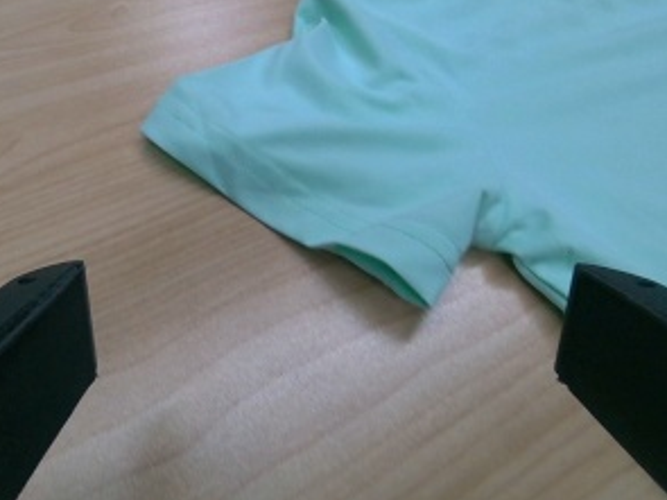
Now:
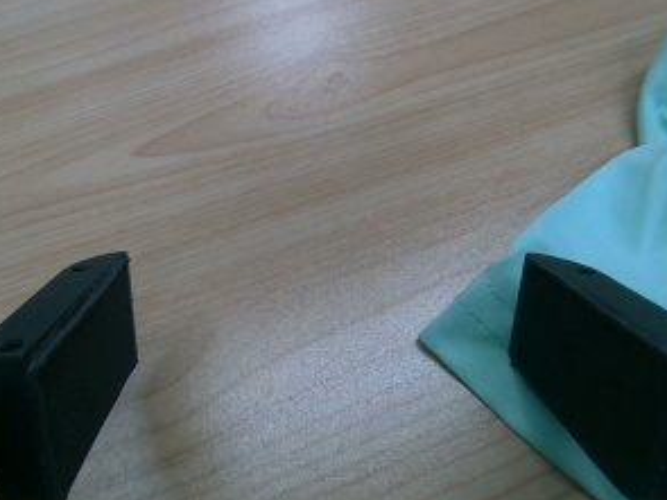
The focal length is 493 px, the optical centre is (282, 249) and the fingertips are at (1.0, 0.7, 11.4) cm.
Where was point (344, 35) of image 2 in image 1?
out of view
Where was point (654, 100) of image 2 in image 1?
[299, 16]
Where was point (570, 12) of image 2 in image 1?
out of view
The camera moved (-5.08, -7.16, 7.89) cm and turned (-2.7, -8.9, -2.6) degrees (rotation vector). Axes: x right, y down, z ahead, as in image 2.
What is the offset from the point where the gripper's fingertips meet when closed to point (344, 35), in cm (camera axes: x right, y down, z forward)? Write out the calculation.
Same point in image 1: out of view, so can't triangulate
Depth ~ 15.7 cm
Right of the camera = (x - centre x) * depth / focal length = (344 - 282) * 15.7 / 493 = 2.0 cm
Down from the camera = (y - centre y) * depth / focal length = (35 - 249) * 15.7 / 493 = -6.8 cm
From the fingertips = (right, down, depth) - fingertips = (2.0, -6.8, 15.7) - (1.0, 0.7, 11.4) = (1.0, -7.5, 4.3) cm
If I closed now, would that point be between the fingertips? no
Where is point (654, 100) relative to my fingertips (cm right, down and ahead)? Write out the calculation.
Same point in image 1: (299, 16)
Lens distortion: small
Corrected for the turn = (299, 16) rotated by (2.7, 8.9, 2.6) degrees = (390, -15)
Disparity in x = 390 - 654 = -264 px
Pixels from centre = 390 - 282 = 108 px
Depth = (focal length * move right - pixels from centre * move ahead) / disparity = (493 * (-5.08) - 108 * 7.89) / (-264) = (-2504.44 - 852.12) / (-264) = -3356.56 / (-264) = 12.7 cm
Right of the camera = (x - centre x) * depth / focal length = (654 - 282) * 12.7 / 493 = 9.6 cm
Down from the camera = (y - centre y) * depth / focal length = (100 - 249) * 12.7 / 493 = -3.8 cm
From the fingertips = (right, down, depth) - fingertips = (9.6, -3.8, 12.7) - (1.0, 0.7, 11.4) = (8.6, -4.5, 1.3) cm
If I closed now, would that point be between the fingertips? no
